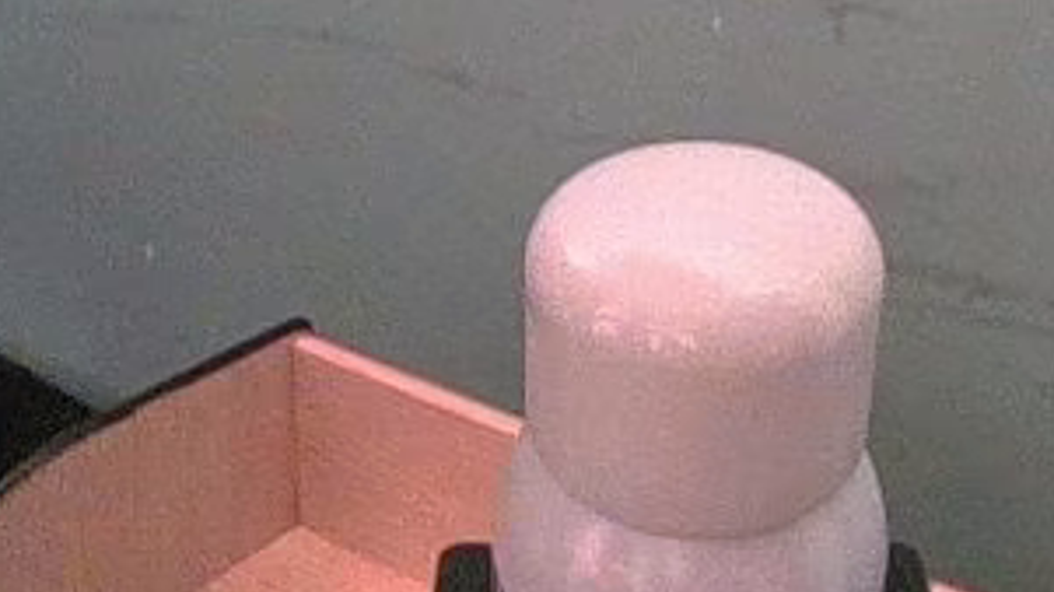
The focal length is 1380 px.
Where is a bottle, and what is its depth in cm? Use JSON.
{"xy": [688, 558], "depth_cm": 12.6}
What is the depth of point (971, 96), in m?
0.309
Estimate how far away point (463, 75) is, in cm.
39.8
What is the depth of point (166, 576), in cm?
31.6
